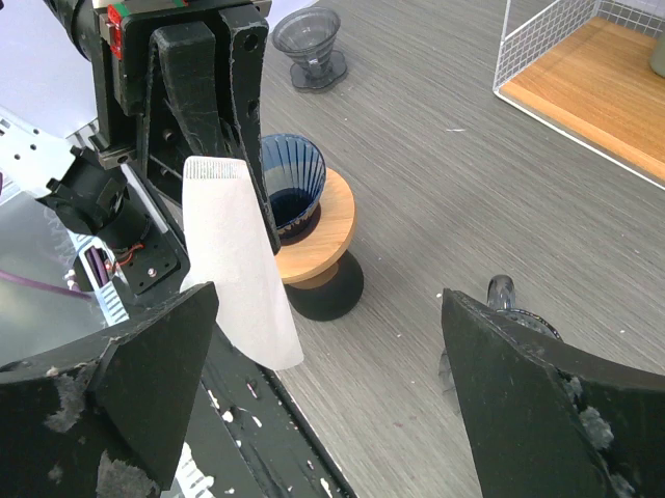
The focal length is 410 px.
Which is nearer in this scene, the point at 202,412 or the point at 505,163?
the point at 202,412

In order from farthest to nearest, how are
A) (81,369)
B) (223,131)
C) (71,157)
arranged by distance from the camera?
1. (71,157)
2. (223,131)
3. (81,369)

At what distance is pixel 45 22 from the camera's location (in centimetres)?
60.5

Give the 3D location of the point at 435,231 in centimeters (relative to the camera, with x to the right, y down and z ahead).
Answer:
(11.9, -2.0, 47.7)

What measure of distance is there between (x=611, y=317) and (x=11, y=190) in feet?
2.94

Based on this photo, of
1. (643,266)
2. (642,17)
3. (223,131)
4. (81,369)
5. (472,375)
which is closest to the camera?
(81,369)

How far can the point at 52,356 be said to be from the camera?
0.265 ft

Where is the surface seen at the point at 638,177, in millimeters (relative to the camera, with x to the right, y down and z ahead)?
(342, -80, 452)

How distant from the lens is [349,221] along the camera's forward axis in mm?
337

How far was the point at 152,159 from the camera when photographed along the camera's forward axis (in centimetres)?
20.8

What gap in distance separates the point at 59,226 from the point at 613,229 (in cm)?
74.8

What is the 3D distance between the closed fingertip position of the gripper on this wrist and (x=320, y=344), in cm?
30.6

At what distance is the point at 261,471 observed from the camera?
39.4 cm

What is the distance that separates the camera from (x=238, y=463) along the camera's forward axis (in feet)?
1.31

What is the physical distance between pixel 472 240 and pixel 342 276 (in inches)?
6.23

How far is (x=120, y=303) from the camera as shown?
1.732ft

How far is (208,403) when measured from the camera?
43.7 centimetres

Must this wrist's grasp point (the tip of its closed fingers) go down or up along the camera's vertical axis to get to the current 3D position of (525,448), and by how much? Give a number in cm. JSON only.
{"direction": "down", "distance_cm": 2.4}

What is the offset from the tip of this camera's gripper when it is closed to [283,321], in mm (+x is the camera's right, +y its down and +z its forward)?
(-21, 15, 38)

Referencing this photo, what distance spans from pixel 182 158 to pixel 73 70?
2.069ft

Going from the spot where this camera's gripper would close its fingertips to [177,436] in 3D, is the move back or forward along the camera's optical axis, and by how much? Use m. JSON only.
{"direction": "back", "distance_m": 0.034}

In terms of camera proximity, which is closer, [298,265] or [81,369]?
[81,369]

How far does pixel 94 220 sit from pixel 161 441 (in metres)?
0.44

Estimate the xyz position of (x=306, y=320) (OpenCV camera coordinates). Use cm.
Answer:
(-3.2, 8.1, 46.0)

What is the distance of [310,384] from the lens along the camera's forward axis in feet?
1.39

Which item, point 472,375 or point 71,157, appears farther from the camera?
point 71,157

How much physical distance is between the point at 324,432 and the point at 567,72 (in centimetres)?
54.0
